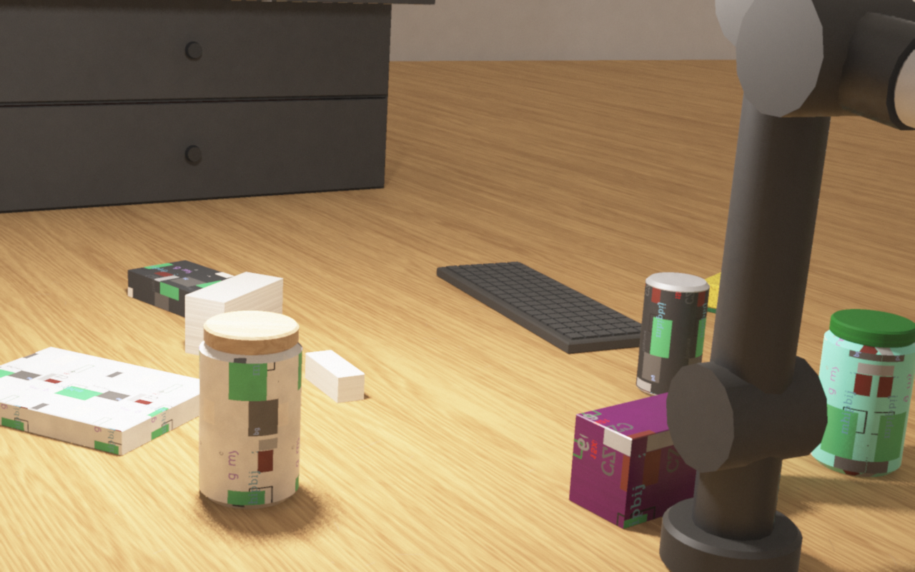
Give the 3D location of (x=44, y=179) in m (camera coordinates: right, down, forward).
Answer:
(-0.644, -0.166, 2.032)

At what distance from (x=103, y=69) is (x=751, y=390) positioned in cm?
141.5

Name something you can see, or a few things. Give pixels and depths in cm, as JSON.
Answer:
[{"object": "block", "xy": [334, 376], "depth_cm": 128.8}, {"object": "jar", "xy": [249, 409], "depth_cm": 101.6}]

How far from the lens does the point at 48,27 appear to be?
197.8cm

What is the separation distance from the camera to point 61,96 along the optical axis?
201.5 centimetres

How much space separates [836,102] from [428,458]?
0.527 m

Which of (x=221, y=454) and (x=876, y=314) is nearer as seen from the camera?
(x=221, y=454)

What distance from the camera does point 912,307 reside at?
1771 millimetres

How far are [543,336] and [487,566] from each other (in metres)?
0.585

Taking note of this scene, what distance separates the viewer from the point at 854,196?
8.462 ft

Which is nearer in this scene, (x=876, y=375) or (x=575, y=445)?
(x=575, y=445)

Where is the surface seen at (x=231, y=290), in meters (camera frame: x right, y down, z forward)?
(-0.248, 0.005, 1.427)

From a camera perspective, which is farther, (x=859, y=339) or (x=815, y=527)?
(x=859, y=339)

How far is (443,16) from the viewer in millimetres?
4891

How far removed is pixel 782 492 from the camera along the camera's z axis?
1.135 metres

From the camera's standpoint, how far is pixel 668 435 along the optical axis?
105.2cm

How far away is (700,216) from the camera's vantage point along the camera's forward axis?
230.4 centimetres

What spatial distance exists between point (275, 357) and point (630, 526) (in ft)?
1.034
